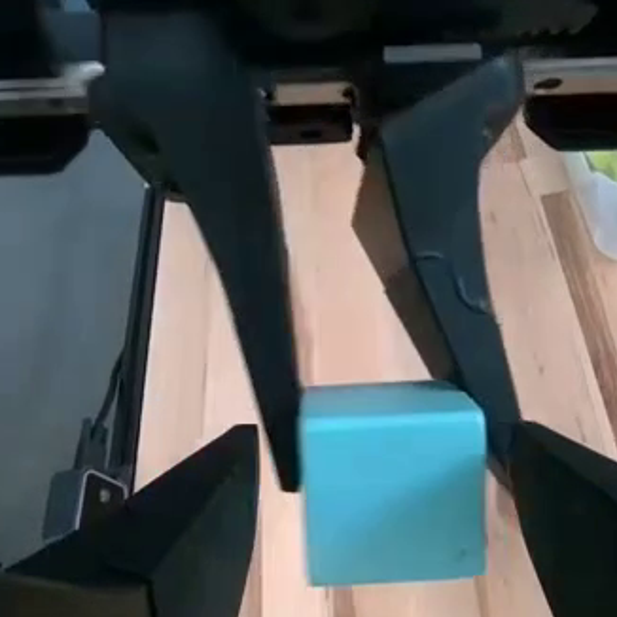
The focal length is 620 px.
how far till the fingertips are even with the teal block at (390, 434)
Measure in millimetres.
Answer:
8 mm
